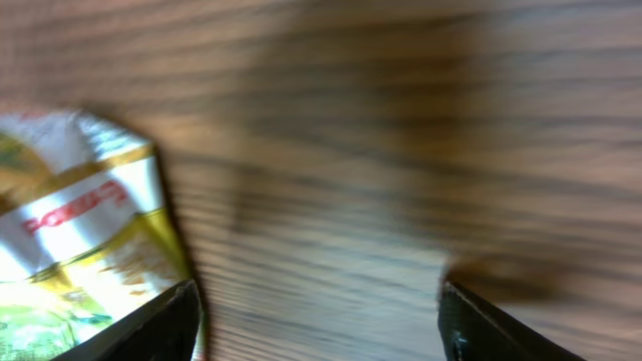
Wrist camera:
What is the remaining forward travel for the fingers to reach the packet?
About 1.5 centimetres
From the wrist cam's point of view, where is the packet relative to the gripper's aim, horizontally and vertically?
7.6 centimetres left and 0.2 centimetres up
